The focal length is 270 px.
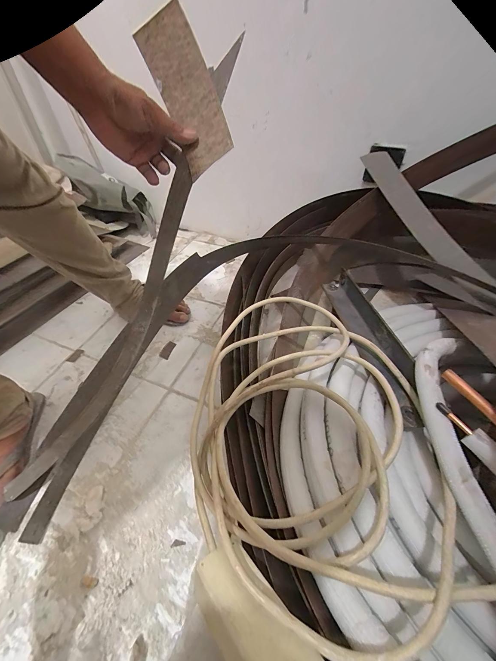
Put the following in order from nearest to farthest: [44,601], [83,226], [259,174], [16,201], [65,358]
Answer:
[44,601] → [16,201] → [83,226] → [65,358] → [259,174]

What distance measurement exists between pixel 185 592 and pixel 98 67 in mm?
726

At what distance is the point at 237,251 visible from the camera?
664 millimetres

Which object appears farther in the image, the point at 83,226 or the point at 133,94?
the point at 83,226

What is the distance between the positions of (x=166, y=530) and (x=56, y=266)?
2.008ft

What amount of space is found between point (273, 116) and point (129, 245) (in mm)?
703

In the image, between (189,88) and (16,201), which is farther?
(16,201)

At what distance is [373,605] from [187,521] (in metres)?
0.311

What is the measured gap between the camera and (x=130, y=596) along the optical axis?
0.402m

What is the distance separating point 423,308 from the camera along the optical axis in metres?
0.591

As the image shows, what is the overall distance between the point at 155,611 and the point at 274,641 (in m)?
0.267

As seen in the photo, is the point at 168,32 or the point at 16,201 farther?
the point at 16,201

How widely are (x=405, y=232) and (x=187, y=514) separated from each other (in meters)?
0.741

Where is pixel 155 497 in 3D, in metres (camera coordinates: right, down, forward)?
(-0.169, 0.309, 0.489)

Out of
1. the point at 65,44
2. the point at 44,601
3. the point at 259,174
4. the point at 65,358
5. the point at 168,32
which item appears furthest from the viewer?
the point at 259,174

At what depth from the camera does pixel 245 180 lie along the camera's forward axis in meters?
0.937

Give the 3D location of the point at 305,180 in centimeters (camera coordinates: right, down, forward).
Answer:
(15.8, -40.8, 72.8)

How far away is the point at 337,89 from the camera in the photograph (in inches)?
23.66

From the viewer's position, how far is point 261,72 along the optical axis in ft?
2.516

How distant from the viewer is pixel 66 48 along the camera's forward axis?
0.318m

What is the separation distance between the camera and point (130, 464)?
1.735ft

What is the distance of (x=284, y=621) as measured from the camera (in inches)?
9.24

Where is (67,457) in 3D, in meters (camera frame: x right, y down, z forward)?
(-0.359, 0.254, 0.534)
